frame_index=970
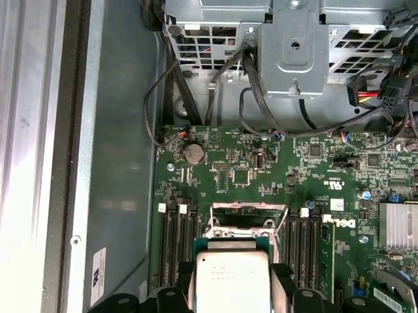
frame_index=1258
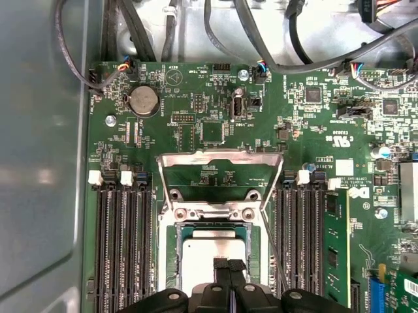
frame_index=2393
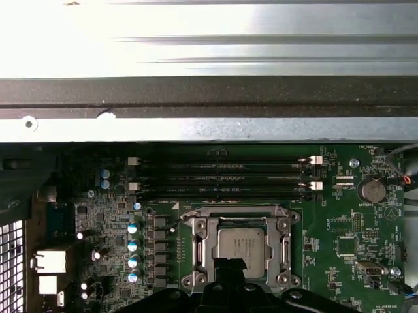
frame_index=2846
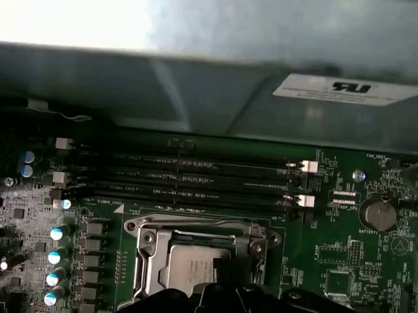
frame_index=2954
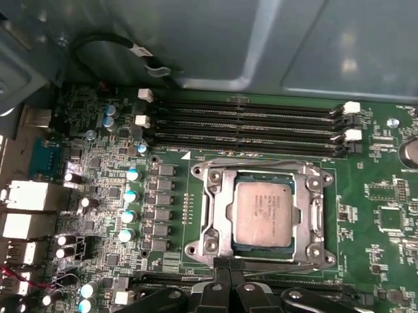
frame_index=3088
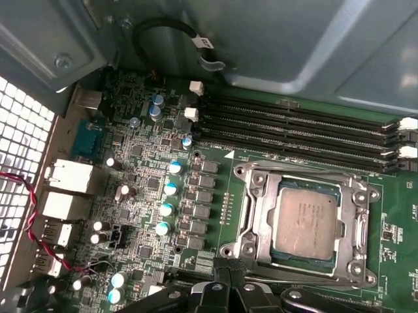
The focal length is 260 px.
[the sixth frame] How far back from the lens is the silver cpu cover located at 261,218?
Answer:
approximately 16.9 centimeters
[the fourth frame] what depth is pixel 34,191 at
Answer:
approximately 16.8 centimeters
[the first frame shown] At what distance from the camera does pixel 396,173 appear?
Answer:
approximately 25.5 centimeters
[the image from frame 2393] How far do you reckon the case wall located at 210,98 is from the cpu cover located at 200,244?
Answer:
approximately 16.9 centimeters
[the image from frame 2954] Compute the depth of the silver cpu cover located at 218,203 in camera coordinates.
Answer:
approximately 17.7 centimeters
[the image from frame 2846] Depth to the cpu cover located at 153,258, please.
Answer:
approximately 16.2 centimeters
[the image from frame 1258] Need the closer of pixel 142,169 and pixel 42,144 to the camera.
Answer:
pixel 42,144
